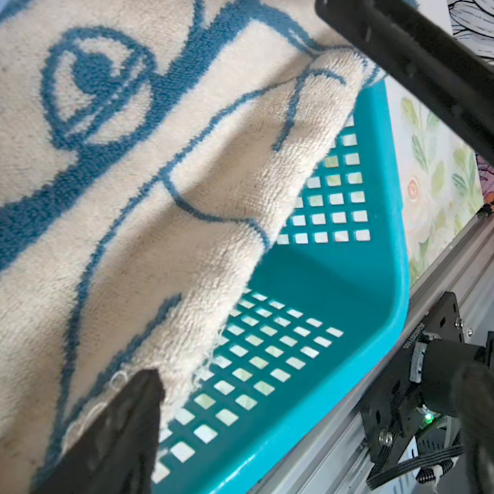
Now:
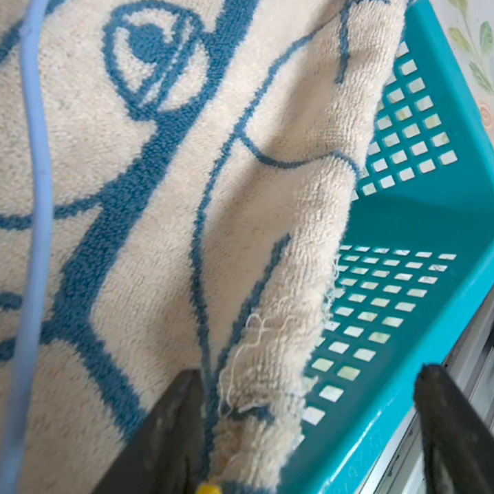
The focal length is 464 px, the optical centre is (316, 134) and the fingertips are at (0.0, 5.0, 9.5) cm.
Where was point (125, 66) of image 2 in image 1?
[61, 92]
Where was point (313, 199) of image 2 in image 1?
[215, 264]
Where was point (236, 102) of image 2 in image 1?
[168, 147]
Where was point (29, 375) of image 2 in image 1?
out of view
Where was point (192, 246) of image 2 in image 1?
[82, 279]
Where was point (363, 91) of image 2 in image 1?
[295, 165]
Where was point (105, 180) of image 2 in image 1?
[7, 201]
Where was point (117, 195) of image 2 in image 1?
[16, 217]
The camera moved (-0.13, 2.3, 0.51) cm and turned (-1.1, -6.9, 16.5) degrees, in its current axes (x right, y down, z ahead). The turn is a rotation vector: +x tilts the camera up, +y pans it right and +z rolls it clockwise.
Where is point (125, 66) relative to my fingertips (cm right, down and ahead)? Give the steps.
Match in image 1: (61, 92)
Lens distortion: small
Corrected for the turn = (61, 92) rotated by (1.1, 6.9, -16.5) degrees = (126, 148)
Shift in y = 148 - 66 = 82 px
Pixels from centre = 148 - 134 = 14 px
Depth = (focal length * move down - pixels from centre * move ahead) / shift = (464 * 2.3 - 14 * 0.51) / 82 = (1067.2 - 7.14) / 82 = 1060.06 / 82 = 12.9 cm
Right of the camera = (x - centre x) * depth / focal length = (125 - 316) * 12.9 / 464 = -5.3 cm
Down from the camera = (y - centre y) * depth / focal length = (66 - 134) * 12.9 / 464 = -1.9 cm
From the fingertips = (right, down, depth) - fingertips = (-5.3, -1.9, 12.9) - (0.0, 5.0, 9.5) = (-5.3, -6.9, 3.4) cm
If I closed now, would that point be between the fingertips? no
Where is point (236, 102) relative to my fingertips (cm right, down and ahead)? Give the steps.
Match in image 1: (168, 147)
Lens distortion: small
Corrected for the turn = (168, 147) rotated by (1.1, 6.9, -16.5) degrees = (235, 170)
Shift in y = 170 - 102 = 68 px
Pixels from centre = 170 - 134 = 36 px
Depth = (focal length * move down - pixels from centre * move ahead) / shift = (464 * 2.3 - 36 * 0.51) / 68 = (1067.2 - 18.36) / 68 = 1048.84 / 68 = 15.4 cm
Right of the camera = (x - centre x) * depth / focal length = (236 - 316) * 15.4 / 464 = -2.7 cm
Down from the camera = (y - centre y) * depth / focal length = (102 - 134) * 15.4 / 464 = -1.1 cm
From the fingertips = (right, down, depth) - fingertips = (-2.7, -1.1, 15.4) - (0.0, 5.0, 9.5) = (-2.7, -6.1, 5.9) cm
If I closed now, would that point be between the fingertips? no
